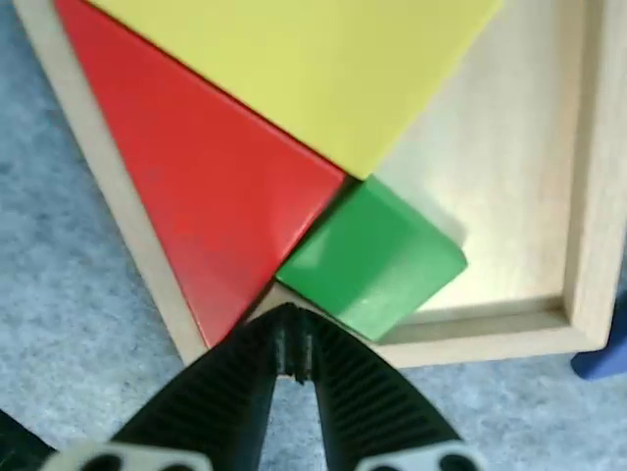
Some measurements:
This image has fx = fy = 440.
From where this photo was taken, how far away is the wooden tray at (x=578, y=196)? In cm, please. 10.0
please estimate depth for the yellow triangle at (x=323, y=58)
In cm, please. 8.6
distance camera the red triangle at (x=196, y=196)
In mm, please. 103
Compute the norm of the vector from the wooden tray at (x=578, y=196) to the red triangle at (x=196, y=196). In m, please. 0.087
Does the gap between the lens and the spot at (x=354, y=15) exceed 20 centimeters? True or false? False.
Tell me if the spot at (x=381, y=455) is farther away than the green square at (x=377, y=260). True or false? False.
